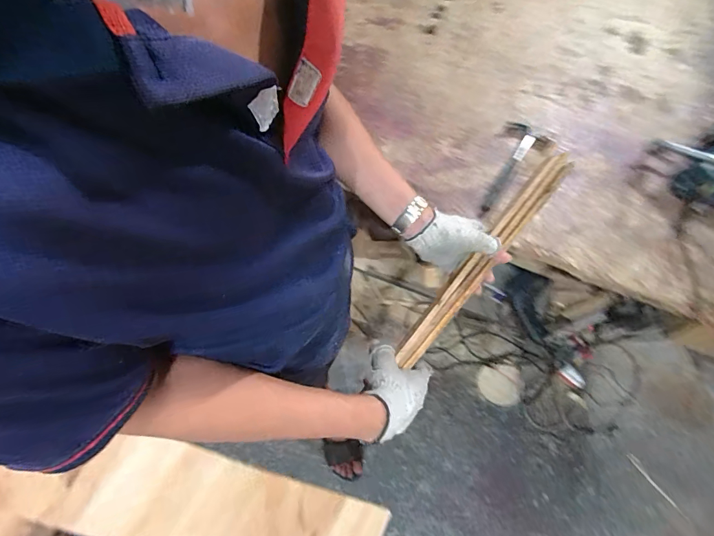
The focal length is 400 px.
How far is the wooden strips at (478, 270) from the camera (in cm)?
56.2
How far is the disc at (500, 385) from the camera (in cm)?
138.2
